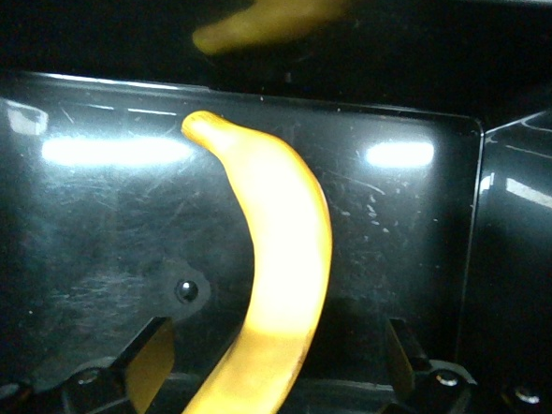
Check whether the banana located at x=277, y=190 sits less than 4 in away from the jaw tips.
yes
